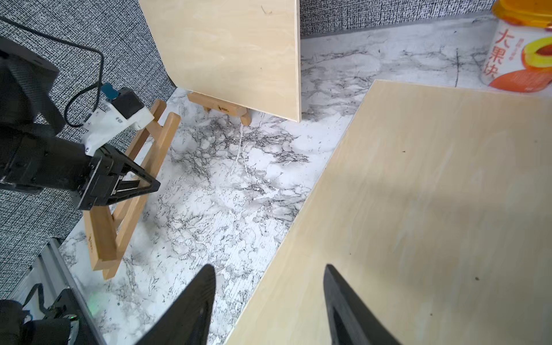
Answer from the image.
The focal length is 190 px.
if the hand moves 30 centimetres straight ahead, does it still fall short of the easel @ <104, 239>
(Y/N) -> N.
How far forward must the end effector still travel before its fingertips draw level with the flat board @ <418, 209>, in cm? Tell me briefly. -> 12.8 centimetres forward.
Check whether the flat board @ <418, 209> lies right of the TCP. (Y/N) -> Y.
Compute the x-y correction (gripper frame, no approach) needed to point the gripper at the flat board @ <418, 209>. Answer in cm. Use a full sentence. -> It's 18.1 centimetres to the right and 6.0 centimetres down in the gripper's frame.
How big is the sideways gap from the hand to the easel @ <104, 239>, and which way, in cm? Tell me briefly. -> It comes to 25.3 centimetres to the left.
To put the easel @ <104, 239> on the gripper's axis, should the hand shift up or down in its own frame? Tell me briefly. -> Move the gripper down.
